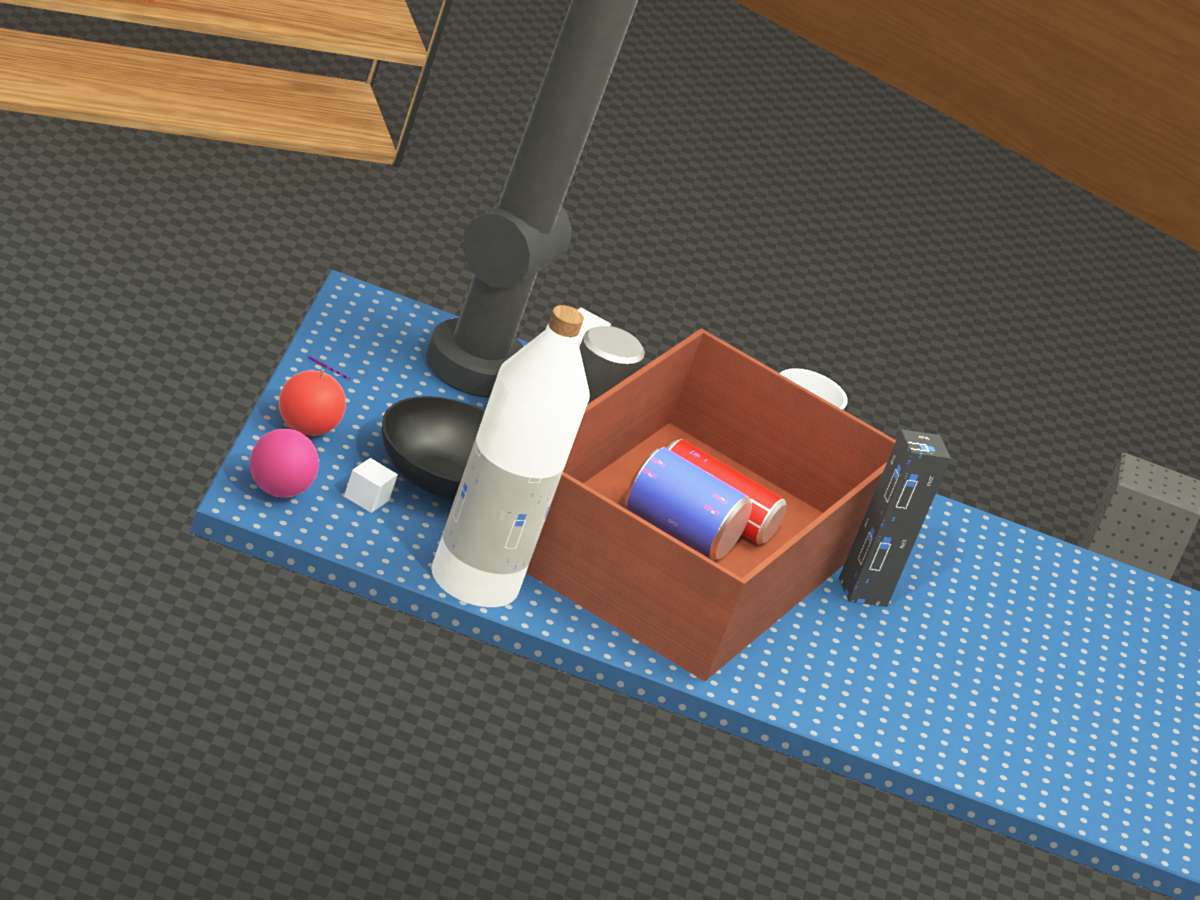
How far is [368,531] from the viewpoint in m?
3.557

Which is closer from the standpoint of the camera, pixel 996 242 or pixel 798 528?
pixel 798 528

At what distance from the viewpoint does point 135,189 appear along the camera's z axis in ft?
17.540

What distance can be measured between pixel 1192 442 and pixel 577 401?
8.119 ft

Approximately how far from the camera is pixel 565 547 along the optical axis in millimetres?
3546

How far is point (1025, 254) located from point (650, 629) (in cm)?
265.9

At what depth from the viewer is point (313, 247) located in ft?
17.599

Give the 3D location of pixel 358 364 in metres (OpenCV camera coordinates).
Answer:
(-0.252, -0.089, 3.807)

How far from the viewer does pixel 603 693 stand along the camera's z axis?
465.5 cm

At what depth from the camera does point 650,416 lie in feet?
12.545

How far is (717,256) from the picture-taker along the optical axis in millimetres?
5723

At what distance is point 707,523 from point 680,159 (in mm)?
2371

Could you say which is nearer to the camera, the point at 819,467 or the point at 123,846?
the point at 819,467

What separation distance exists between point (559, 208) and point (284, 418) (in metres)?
0.363

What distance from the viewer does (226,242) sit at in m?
5.300

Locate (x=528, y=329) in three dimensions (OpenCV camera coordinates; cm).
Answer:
(-10.5, -17.7, 535.7)

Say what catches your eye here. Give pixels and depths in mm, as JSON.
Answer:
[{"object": "block", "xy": [370, 485], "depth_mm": 3573}, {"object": "ball", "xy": [284, 463], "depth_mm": 3516}]

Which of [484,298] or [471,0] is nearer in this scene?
[484,298]
